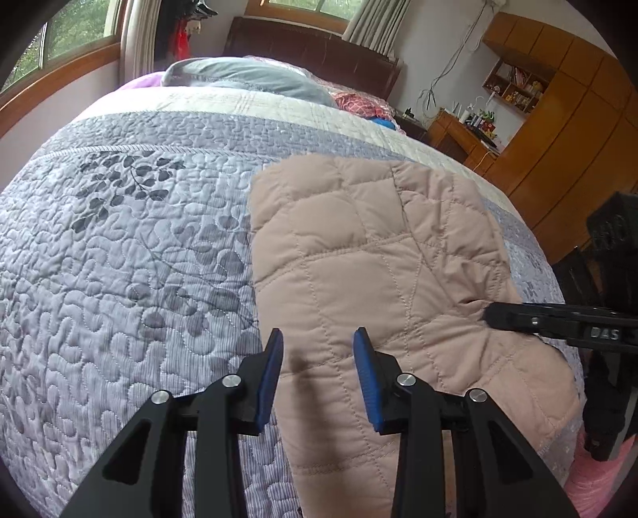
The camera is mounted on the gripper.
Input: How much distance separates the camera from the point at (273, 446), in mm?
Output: 141 millimeters.
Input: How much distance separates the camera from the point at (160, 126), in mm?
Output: 295 millimeters.
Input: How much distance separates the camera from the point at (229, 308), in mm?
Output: 188 millimeters.
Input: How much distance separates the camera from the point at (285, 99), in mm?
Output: 505 millimeters.
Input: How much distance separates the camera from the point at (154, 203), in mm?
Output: 218 millimeters.
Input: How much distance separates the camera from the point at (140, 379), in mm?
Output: 132 millimeters.
